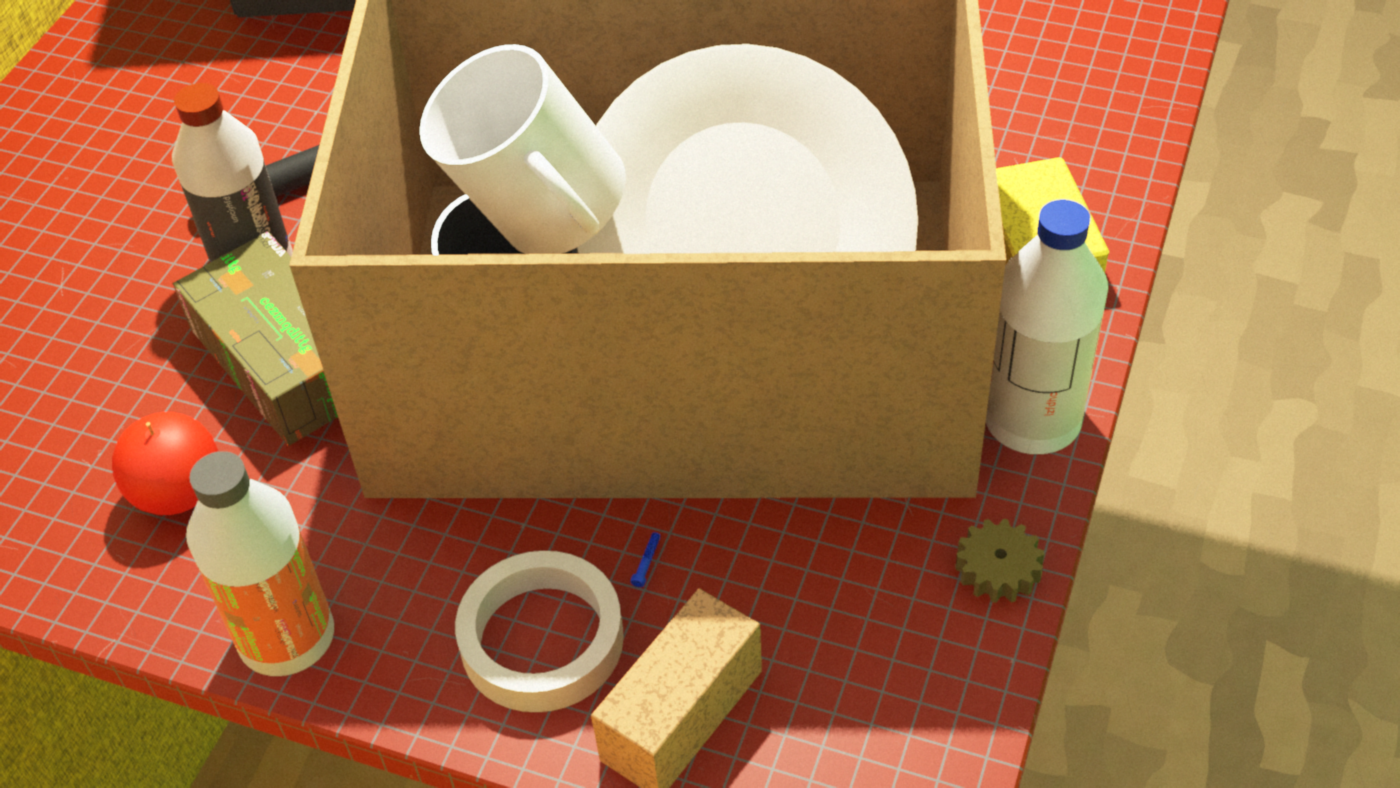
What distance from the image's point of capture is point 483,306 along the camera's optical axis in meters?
1.006

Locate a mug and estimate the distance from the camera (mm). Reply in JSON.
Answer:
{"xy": [534, 169], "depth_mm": 1001}

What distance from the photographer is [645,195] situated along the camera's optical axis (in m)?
1.134

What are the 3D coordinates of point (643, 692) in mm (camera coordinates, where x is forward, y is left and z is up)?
(989, 32, -169)

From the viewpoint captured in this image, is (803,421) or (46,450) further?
(46,450)

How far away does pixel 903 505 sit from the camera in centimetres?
113.0

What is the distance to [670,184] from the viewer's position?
1.137 metres

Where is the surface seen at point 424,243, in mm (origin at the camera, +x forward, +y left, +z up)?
(1299, 204, 112)

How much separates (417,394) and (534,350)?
0.284ft

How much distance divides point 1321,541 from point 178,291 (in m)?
1.526

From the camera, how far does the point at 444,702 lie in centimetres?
105.3

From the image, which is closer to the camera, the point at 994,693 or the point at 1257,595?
the point at 994,693

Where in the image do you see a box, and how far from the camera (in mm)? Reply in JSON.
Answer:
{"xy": [678, 692], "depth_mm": 987}

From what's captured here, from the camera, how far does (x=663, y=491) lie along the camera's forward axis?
1.138 meters

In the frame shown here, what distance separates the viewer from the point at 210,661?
3.539 feet

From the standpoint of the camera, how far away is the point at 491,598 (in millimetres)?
1081

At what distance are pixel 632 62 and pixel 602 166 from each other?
20.3cm

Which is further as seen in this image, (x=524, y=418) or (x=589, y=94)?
(x=589, y=94)

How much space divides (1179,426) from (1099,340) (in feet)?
3.837
